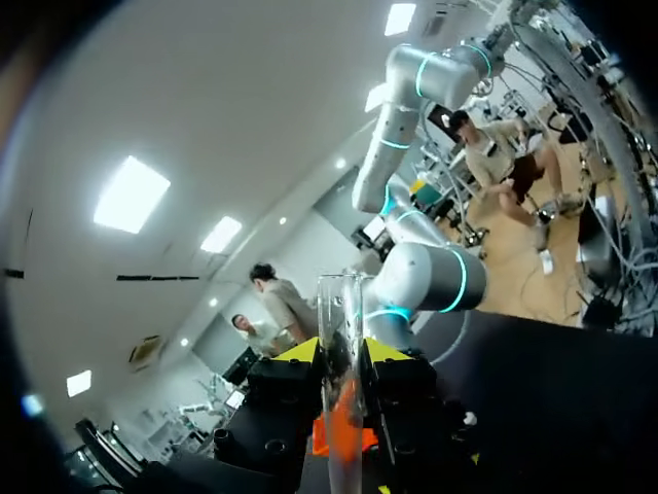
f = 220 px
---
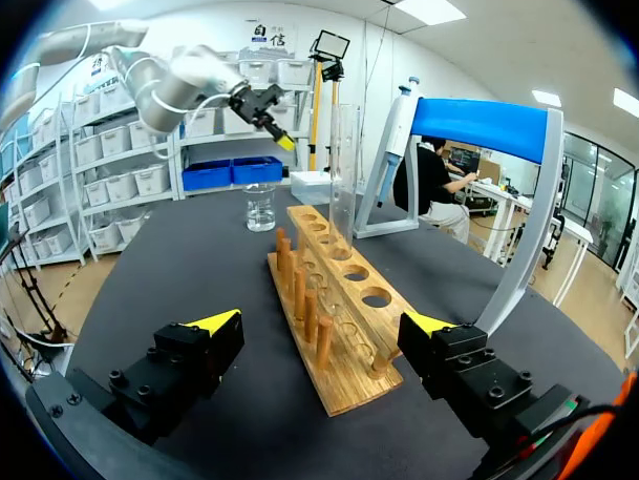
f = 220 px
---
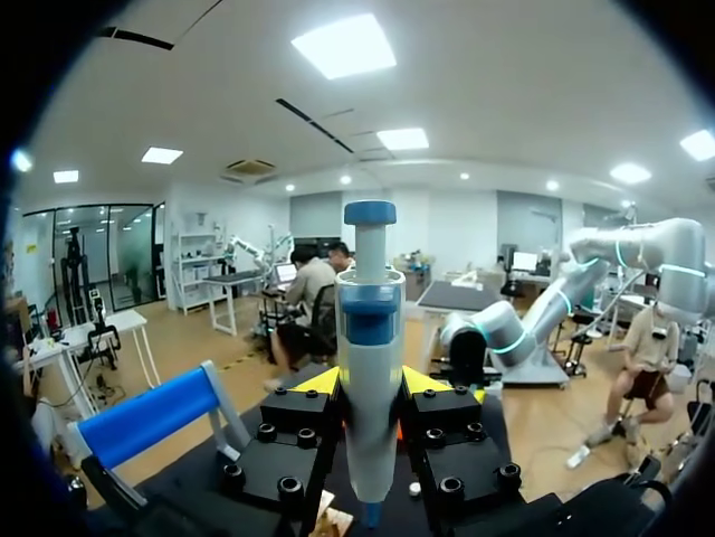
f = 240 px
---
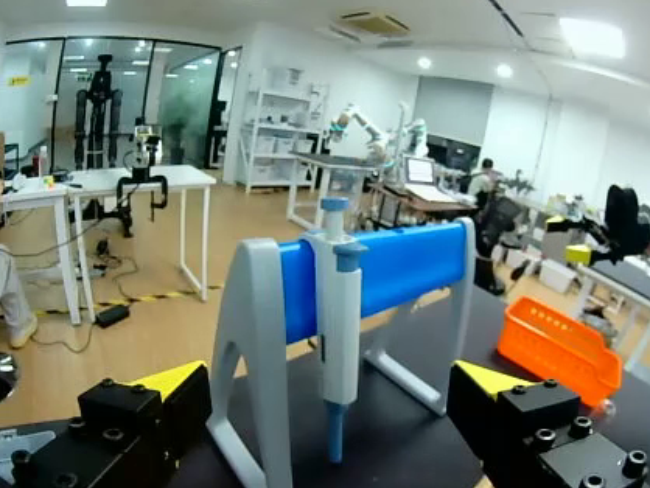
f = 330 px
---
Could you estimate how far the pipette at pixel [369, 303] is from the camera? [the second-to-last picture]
0.08 m
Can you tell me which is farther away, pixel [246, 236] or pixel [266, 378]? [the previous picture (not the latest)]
Pixel [246, 236]
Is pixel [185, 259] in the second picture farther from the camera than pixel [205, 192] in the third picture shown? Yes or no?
No
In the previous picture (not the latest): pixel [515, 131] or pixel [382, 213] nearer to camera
Pixel [382, 213]
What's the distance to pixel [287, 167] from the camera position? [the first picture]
3.08 m
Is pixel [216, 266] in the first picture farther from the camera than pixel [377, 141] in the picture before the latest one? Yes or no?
Yes
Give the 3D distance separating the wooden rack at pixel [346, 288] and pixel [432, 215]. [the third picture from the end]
1.62 m
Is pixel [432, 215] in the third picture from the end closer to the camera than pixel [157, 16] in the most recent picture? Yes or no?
Yes
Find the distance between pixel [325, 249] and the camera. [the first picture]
5.31 m
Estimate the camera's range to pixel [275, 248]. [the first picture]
5.16 m
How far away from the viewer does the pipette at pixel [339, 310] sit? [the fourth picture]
0.21 m
